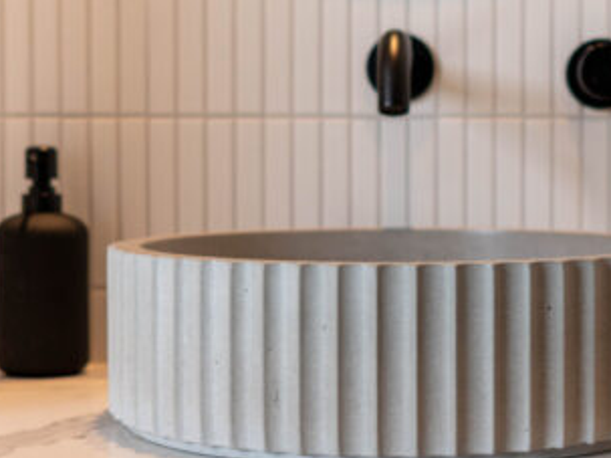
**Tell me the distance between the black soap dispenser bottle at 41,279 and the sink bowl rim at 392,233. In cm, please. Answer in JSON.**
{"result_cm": 27}

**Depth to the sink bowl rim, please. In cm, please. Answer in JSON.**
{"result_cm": 177}

